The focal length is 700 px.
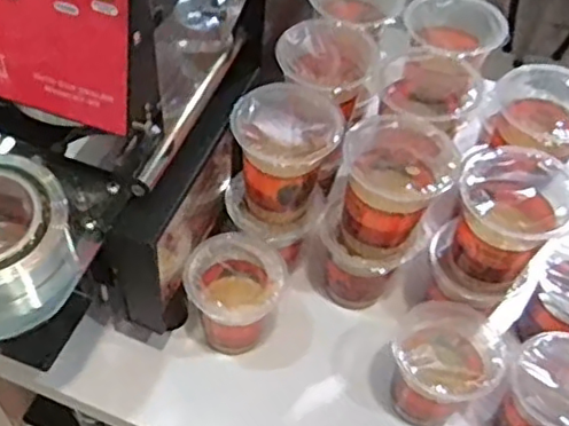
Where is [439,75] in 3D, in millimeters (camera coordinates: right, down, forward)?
(133, -119, 669)

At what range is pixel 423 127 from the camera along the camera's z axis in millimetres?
610

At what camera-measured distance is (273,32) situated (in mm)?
640

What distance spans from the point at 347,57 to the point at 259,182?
144 millimetres

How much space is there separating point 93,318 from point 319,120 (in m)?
0.297

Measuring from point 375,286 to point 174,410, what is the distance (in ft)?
0.752

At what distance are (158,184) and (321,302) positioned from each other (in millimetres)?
248

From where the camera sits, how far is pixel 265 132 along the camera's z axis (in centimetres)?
58.7

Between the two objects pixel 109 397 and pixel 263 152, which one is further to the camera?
pixel 109 397

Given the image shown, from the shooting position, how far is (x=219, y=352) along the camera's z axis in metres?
0.674

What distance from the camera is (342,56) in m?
0.671

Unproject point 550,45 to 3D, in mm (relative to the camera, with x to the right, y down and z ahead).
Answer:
(789, -494, 2348)

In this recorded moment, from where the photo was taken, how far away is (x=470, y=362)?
2.115 ft

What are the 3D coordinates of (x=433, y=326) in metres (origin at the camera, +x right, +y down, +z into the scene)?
(0.127, 0.103, 0.631)

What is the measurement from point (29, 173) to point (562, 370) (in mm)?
458

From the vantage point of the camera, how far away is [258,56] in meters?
0.633

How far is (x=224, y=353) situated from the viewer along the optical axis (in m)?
0.672

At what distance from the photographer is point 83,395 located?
64.0 cm

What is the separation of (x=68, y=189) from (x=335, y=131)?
22.8 cm
